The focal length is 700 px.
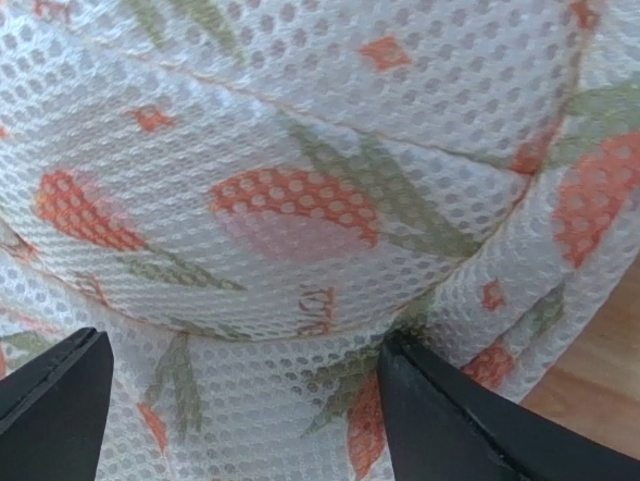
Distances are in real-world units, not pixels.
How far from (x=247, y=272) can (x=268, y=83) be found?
36mm

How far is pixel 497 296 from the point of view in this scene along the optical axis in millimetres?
126

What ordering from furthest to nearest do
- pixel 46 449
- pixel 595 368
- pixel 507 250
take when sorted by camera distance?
pixel 595 368 > pixel 507 250 > pixel 46 449

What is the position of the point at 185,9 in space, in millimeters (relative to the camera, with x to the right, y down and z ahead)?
(-22, -38, 114)

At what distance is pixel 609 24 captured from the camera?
0.362ft

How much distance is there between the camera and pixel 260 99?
0.117m

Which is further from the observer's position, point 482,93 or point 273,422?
point 273,422

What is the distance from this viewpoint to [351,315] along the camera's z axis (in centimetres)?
13.6

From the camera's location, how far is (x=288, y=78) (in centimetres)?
11.6

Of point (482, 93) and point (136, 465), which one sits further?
point (136, 465)

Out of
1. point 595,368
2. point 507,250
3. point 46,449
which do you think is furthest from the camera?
point 595,368

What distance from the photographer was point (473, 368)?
0.441ft

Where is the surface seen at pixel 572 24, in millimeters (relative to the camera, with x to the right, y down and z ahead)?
(37, -32, 111)

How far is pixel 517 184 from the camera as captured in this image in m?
0.120

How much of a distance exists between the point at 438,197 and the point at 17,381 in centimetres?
7.6

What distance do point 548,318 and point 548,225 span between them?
19 mm

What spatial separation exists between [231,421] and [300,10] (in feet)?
0.273

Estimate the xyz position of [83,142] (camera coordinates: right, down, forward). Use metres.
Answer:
(-0.043, -0.018, 0.124)

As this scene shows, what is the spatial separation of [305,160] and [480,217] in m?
0.031

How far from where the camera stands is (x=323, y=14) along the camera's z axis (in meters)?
0.112

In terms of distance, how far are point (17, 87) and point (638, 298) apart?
0.399 feet

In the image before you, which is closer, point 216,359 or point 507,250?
point 507,250

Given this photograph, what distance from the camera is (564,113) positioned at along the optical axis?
115 mm
